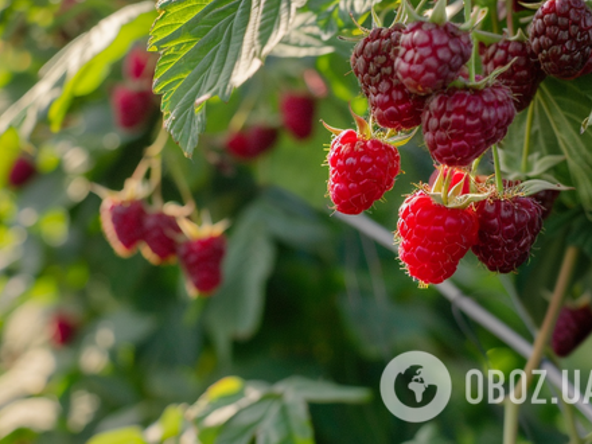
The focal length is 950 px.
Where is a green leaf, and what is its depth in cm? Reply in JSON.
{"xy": [78, 67], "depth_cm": 31.5}
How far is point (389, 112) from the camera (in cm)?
22.7
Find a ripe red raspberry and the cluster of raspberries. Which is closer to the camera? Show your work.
Ripe red raspberry: pixel (466, 123), depth ≈ 21.7 cm
Cluster of raspberries: pixel (164, 240), depth ≈ 36.9 cm
Comparison: 21.7 < 36.9
Closer to the camera: ripe red raspberry
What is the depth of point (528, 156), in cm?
26.0
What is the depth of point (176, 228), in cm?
37.5
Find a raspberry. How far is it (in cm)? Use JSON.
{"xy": [385, 80], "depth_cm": 22.5}
